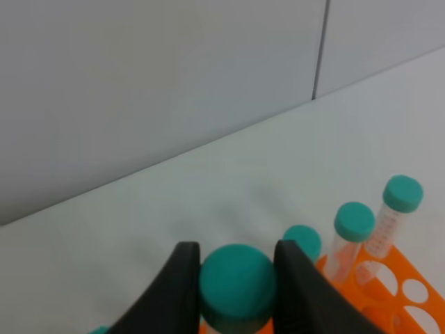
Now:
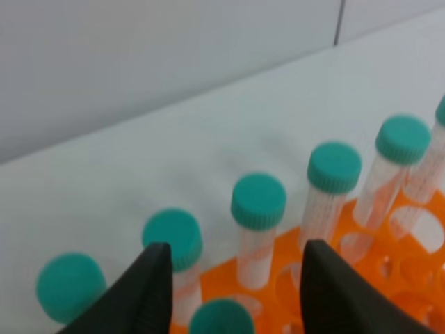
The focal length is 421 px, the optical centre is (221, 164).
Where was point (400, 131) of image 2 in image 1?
[352, 216]
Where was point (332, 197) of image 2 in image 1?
hidden
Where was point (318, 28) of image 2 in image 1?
[297, 85]
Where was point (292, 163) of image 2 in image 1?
[276, 215]
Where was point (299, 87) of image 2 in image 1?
[282, 140]
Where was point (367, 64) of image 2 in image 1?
[342, 115]
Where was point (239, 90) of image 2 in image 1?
[228, 144]
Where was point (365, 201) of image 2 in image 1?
[332, 264]
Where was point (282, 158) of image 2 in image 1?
[267, 210]
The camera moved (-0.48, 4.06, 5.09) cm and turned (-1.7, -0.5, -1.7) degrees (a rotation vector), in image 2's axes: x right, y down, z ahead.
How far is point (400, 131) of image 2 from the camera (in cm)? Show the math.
Same point in image 1: (352, 216)
Lens distortion: small
Corrected for the turn = (352, 216) rotated by (1.7, 0.5, 1.7) degrees = (354, 207)
Parallax in y = 207 - 131 = 76 px
Pixels from centre = 207 - 164 = 43 px
Depth = (focal length * move down - pixels from centre * move ahead) / parallax = (421 * 4.06 - 43 * 5.09) / 76 = (1709.26 - 218.87) / 76 = 1490.39 / 76 = 19.6 cm
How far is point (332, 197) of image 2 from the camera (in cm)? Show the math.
Same point in image 1: hidden, so can't triangulate
Estimated depth ~ 19.3 cm
